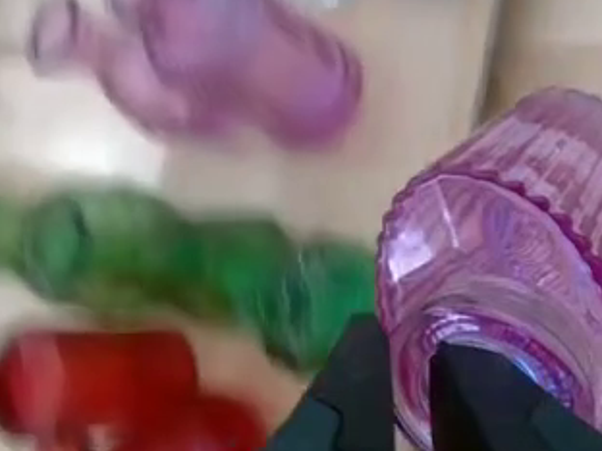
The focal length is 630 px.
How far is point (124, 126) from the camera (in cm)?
47.7
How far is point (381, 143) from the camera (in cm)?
32.2
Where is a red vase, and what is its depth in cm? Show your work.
Pixel: (78, 386)
Opposite edges: (57, 332), (59, 441)
Apparent span = √((59 − 57)² + (441 − 332)²) = 109 px
Physical span ≈ 5.1 cm
Distance = focal length × physical span / apparent span = 630 × 5.1 / 109 = 29.5 cm
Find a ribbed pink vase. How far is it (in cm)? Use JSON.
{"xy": [533, 257], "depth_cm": 10.4}
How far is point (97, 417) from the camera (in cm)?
29.7
